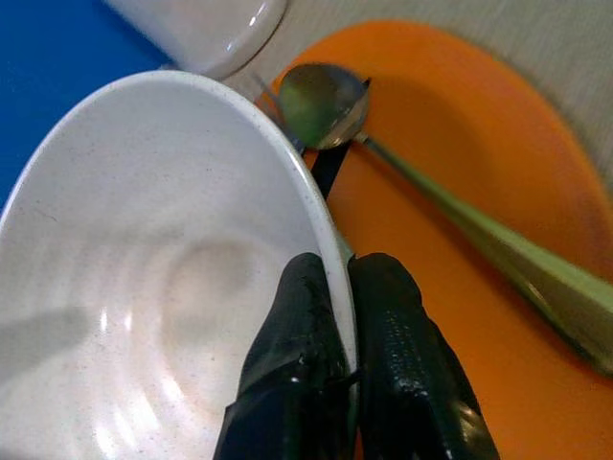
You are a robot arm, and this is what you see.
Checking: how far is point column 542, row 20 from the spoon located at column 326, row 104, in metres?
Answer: 0.096
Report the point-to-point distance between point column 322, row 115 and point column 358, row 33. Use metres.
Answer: 0.057
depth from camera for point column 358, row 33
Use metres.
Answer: 0.205
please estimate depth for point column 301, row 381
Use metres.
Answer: 0.060
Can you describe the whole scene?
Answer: A gripper with black fingers is at the rim of an empty white bowl. Next to the bowl, a metal spoon rests on an orange plate. Another white item and a bright blue area are at the top left, and the surface behind is greyish.
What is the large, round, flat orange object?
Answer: A plate.
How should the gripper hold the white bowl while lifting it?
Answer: Pinch the rim firmly with one finger inside and one outside, and keep it level as you lift.
